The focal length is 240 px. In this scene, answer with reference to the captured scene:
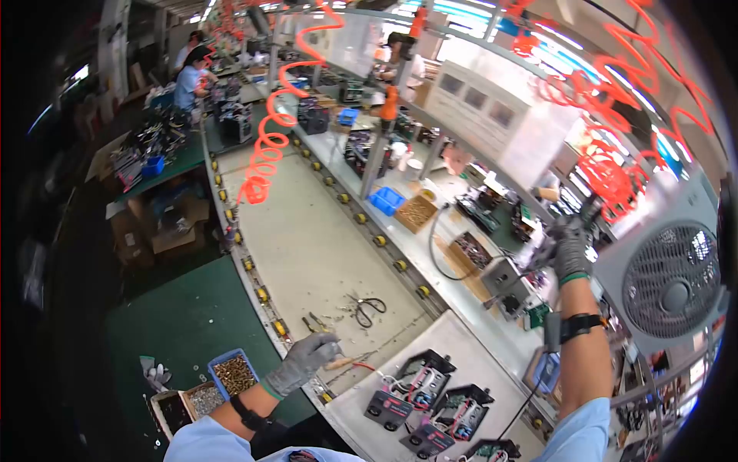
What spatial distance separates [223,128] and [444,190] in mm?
1540

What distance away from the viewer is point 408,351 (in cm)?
73.0

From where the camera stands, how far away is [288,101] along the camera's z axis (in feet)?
5.071

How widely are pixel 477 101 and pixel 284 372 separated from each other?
75.9 cm

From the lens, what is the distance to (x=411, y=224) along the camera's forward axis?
42.55 inches

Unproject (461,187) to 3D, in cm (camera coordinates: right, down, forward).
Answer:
(58.7, -30.9, 155.0)

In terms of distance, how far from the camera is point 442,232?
1.151m

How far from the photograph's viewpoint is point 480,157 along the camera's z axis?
605mm

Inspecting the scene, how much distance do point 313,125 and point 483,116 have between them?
110.1cm

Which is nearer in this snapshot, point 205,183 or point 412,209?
point 412,209

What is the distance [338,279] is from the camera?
0.922m

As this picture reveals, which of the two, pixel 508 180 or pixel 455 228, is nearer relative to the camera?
pixel 508 180

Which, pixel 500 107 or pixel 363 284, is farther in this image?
pixel 363 284

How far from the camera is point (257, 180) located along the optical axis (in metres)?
0.609

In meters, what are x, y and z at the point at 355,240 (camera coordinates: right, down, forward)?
(-0.096, 0.038, 1.052)

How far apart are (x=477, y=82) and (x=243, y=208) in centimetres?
110.0

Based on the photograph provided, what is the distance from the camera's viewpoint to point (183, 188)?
1514 millimetres

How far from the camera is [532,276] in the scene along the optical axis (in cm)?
119.2

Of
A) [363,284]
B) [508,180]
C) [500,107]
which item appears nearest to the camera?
[500,107]

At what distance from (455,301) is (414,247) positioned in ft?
0.972

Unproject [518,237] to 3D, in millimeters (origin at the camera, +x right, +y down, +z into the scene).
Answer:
(881, 35, 1279)

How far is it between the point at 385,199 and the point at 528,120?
2.471ft

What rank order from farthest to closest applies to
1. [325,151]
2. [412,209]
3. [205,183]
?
[205,183]
[325,151]
[412,209]
